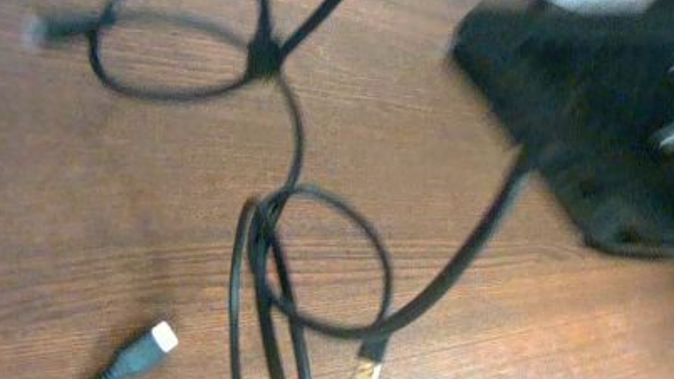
For this image, determine the depth of the point at (287, 114). (in metres) No need to be exact. Tell me briefly.

About 0.48 m.

What's the camera depth reading for the point at (138, 7)? (in metres) No need to be exact. Tell me briefly.

Its depth is about 0.45 m.

In the actual world, the point at (651, 101) is how far from the point at (86, 321)? (in metres) No need to be exact. Tell me briefly.

Looks like 0.32 m.

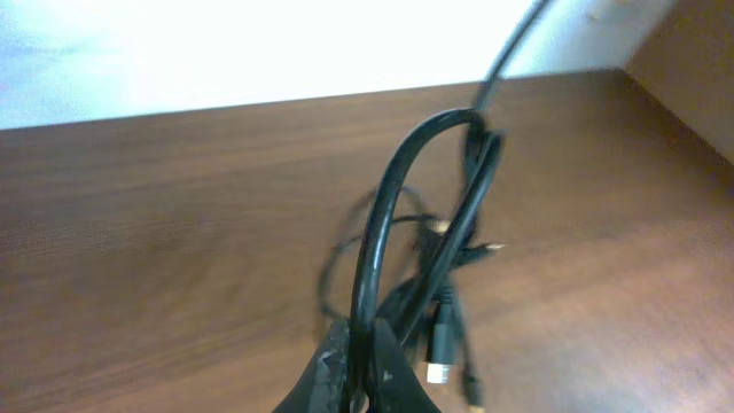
For this image, determine the depth of the point at (17, 179). (in metres) No need to be exact. Tell me briefly.

About 0.50 m.

What's the camera depth reading for the point at (709, 67)? (in metres) No need to be exact. Tell me briefly.

Its depth is about 0.81 m.

In the actual world, the point at (709, 67) is how far from the point at (640, 267)? (in metres) No need to be exact. Tell me briefly.

Looks like 0.56 m.

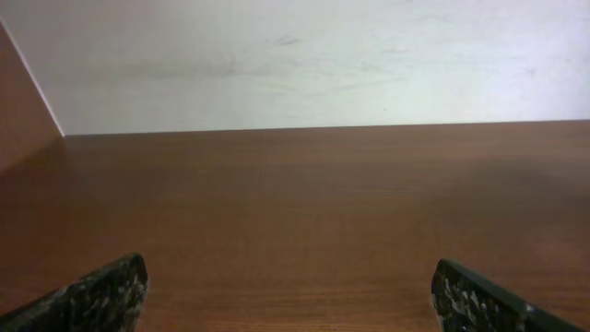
For this image, determine the depth of the point at (407, 148). (in metres) No need to be exact. Tell me briefly.

About 0.53 m.

What's the camera depth reading for the point at (147, 97)? (in metres) No need to be exact. Tell me briefly.

Its depth is about 0.61 m.

In the actual world, the point at (536, 138) is how far from the point at (407, 148)? (in metres) No need to be exact. Tell me briefly.

Looks like 0.24 m.

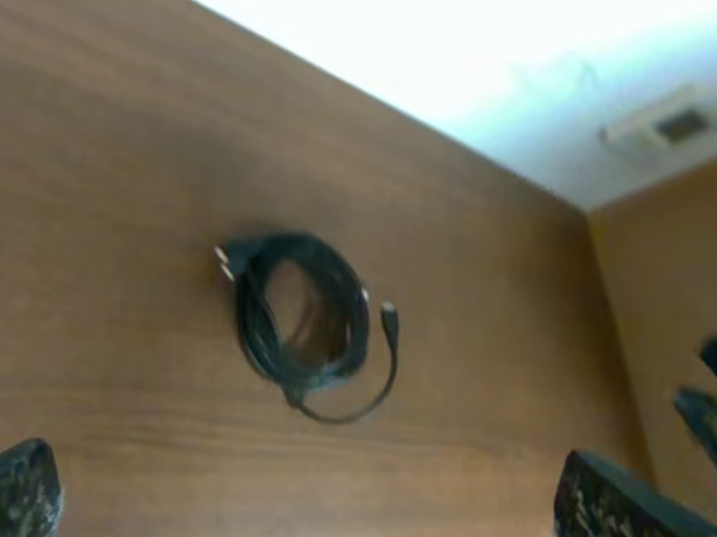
For this image, determine the depth of the point at (449, 265). (in metres) No need to be exact. Tell me briefly.

About 0.73 m.

What's the camera depth reading for the point at (480, 515)? (in metres) No need to be exact. Tell me briefly.

Its depth is about 0.62 m.

In the actual world, the point at (160, 343) is how far from the point at (686, 26)? (in metres) No need to be exact. Tell me briefly.

Looks like 0.66 m.

